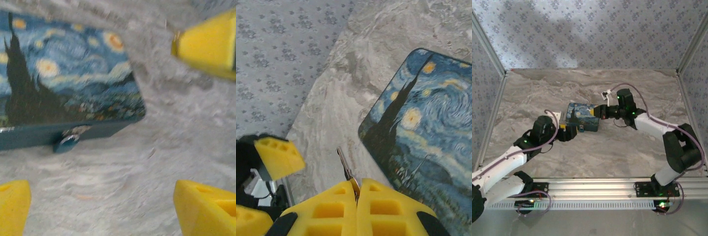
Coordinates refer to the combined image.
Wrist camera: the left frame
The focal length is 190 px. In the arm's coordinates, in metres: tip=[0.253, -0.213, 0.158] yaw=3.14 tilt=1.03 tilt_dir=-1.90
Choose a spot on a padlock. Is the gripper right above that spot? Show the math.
Padlock: pixel (66, 142)
Where the gripper would land: (39, 208)
Gap right in the picture ≈ 0.014 m
Gap up in the picture ≈ 0.066 m
Picture right, in the arm's axes = (cos(yaw), sin(yaw)) = (cos(3.14), sin(3.14)) = (-1.000, 0.002)
Picture up, in the arm's axes = (-sin(yaw), cos(yaw)) = (-0.002, -1.000)
Move = gap right × picture right + gap up × picture up = 0.014 × (-1.000, 0.002) + 0.066 × (-0.002, -1.000) = (-0.014, -0.066) m
Target = tip + move = (0.253, -0.213) + (-0.014, -0.066) = (0.239, -0.279) m
Length of the move = √((-0.014)² + (-0.066)²) = 0.067 m
Lined up (within 0.02 m)? 0.067 ≥ 0.02, so no
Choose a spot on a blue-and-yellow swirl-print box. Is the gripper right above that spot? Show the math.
Blue-and-yellow swirl-print box: pixel (57, 73)
Where the gripper would land: (39, 208)
Gap right in the picture ≈ -0.016 m, after correcting for the viewing angle (in raw pixels, the point is right of the landing spot)
Gap up in the picture ≈ 0.117 m
Picture right, in the arm's axes = (cos(yaw), sin(yaw)) = (cos(3.14), sin(3.14)) = (-1.000, 0.002)
Picture up, in the arm's axes = (-sin(yaw), cos(yaw)) = (-0.002, -1.000)
Move = gap right × picture right + gap up × picture up = -0.016 × (-1.000, 0.002) + 0.117 × (-0.002, -1.000) = (0.016, -0.117) m
Target = tip + move = (0.253, -0.213) + (0.016, -0.117) = (0.269, -0.330) m
Length of the move = √(0.016² + (-0.117)²) = 0.118 m
Lined up (within 0.02 m)? 0.118 ≥ 0.02, so no
